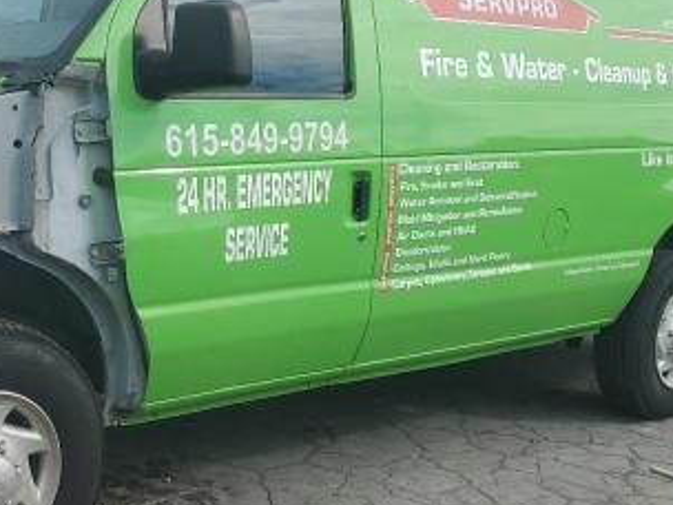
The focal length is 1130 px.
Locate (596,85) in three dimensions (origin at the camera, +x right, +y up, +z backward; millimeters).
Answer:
(1142, 743, -5169)

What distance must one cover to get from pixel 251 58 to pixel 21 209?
2.73ft

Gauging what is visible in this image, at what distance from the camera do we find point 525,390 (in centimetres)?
634

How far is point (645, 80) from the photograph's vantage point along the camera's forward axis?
5462 mm

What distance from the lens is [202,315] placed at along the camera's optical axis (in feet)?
12.0

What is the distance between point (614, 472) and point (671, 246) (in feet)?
4.94

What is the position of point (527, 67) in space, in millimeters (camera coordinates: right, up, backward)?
(791, 772, -4825)

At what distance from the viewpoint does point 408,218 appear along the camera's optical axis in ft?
14.1

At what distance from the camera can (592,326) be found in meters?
5.48

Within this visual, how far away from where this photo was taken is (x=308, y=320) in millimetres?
4008

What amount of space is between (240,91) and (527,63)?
1.60m

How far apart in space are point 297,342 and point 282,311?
16cm

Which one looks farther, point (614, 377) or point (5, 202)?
point (614, 377)

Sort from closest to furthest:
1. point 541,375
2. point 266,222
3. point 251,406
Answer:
point 266,222
point 251,406
point 541,375

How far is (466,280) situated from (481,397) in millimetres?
1665

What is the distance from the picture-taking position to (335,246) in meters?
4.04

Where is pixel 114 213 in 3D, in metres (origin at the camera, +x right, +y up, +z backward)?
(-0.68, 0.12, -3.41)

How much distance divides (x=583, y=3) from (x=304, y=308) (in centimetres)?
216

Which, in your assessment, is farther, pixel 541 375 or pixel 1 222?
pixel 541 375

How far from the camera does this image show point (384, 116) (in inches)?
164

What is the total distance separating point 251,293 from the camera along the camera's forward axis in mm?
3801

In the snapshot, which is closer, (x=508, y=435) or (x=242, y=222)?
(x=242, y=222)

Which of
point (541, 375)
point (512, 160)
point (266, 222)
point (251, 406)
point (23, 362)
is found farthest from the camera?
point (541, 375)
